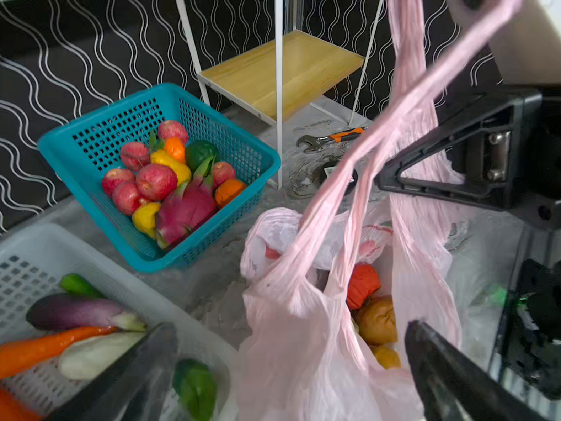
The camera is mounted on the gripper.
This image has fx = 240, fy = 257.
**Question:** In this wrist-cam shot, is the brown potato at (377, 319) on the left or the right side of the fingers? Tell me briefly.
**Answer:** right

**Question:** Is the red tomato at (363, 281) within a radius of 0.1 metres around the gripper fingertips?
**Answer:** No

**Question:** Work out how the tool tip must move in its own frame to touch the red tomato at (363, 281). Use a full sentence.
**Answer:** It's 0.100 metres right, 0.150 metres down and 0.181 metres forward in the gripper's frame.

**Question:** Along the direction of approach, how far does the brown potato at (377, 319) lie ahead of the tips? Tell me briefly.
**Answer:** Approximately 0.139 metres.

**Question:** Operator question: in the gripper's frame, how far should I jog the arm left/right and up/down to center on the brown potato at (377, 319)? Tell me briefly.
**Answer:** The gripper should go 0.108 metres right and 0.168 metres down.

